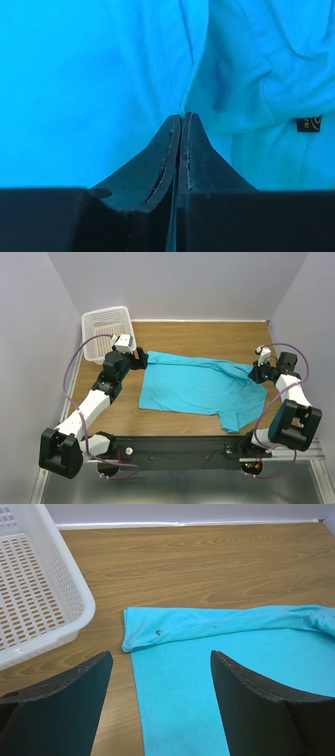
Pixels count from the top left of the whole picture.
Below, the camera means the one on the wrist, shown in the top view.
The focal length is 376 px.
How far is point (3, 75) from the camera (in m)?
0.245
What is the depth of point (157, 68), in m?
0.218
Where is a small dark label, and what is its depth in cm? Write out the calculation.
Location: (309, 124)
Opposite edges: (297, 127), (321, 124)
Size in pixels = √((321 - 297)² + (127 - 124)²) = 24 px
Physical size ≈ 1.5 cm
Depth = focal length × physical size / size in pixels = 376 × 1.5 / 24 = 23.5 cm
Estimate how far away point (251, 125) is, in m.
0.220
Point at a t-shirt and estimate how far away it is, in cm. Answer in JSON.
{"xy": [6, 16], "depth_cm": 24.4}
